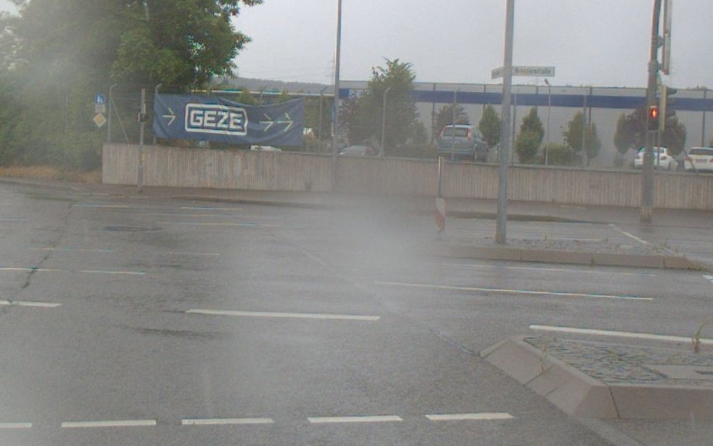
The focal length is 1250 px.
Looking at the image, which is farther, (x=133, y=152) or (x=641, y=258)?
(x=133, y=152)

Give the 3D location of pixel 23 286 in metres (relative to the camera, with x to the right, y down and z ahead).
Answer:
(-3.63, 0.67, 13.43)

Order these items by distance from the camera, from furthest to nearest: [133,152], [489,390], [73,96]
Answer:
1. [73,96]
2. [133,152]
3. [489,390]

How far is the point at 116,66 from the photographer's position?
47286 mm

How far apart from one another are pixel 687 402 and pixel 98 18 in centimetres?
4674

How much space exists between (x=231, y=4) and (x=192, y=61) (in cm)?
274

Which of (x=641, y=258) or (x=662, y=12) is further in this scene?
(x=662, y=12)

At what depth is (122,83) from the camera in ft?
178

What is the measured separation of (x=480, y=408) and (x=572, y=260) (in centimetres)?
1147

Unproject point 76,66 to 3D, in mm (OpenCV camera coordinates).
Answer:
(-11647, -6196, 50847)

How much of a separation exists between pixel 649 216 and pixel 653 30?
14.6ft

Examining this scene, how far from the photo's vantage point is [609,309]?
12759 millimetres

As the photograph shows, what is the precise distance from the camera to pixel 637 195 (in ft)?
115

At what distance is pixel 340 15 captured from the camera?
39.1 m

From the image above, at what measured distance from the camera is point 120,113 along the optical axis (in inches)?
1970

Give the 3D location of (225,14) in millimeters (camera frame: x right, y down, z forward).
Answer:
(-5373, -8182, 50776)

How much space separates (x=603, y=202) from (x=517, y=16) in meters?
15.9

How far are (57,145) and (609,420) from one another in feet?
174

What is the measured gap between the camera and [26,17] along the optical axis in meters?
59.4

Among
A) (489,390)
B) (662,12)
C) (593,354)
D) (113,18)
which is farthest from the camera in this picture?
(113,18)

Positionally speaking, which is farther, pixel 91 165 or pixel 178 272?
pixel 91 165

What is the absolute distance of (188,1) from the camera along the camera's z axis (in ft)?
154

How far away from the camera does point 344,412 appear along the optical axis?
290 inches
